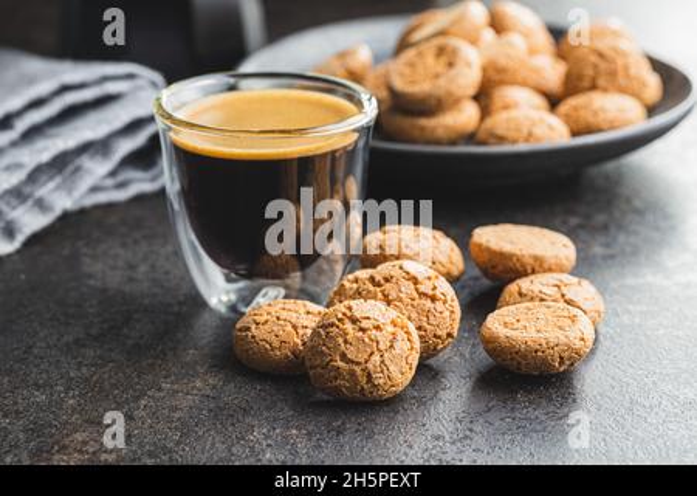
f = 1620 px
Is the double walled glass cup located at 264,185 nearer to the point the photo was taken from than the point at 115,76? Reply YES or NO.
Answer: YES
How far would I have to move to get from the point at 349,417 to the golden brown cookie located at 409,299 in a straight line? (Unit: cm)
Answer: 3.9 centimeters
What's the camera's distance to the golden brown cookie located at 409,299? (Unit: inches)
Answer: 18.1 inches
